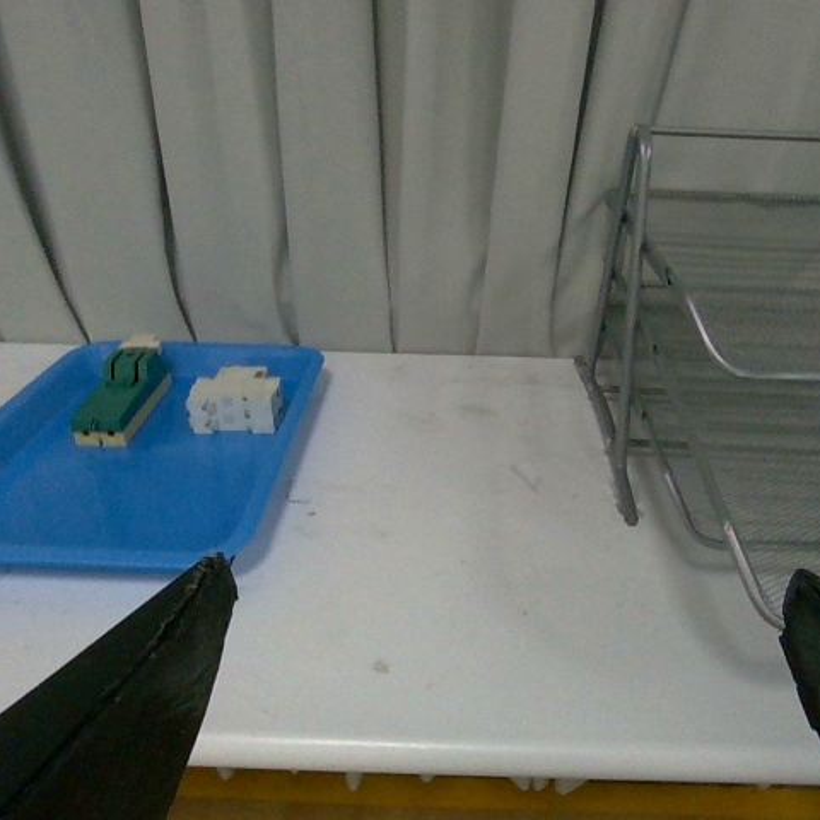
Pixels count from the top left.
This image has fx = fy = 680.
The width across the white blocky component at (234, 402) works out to 3.2 inches.
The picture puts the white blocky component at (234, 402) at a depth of 23.2 inches.
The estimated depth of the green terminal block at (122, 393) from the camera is 24.0 inches.
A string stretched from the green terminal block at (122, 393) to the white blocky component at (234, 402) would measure 4.3 inches.
